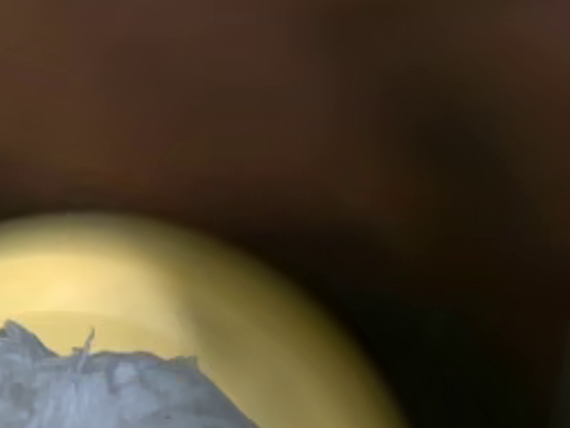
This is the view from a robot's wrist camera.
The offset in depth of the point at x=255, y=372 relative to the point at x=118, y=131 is -4.5 cm.
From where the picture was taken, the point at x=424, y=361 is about 25.1 cm away.
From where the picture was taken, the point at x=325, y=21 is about 30.5 cm away.
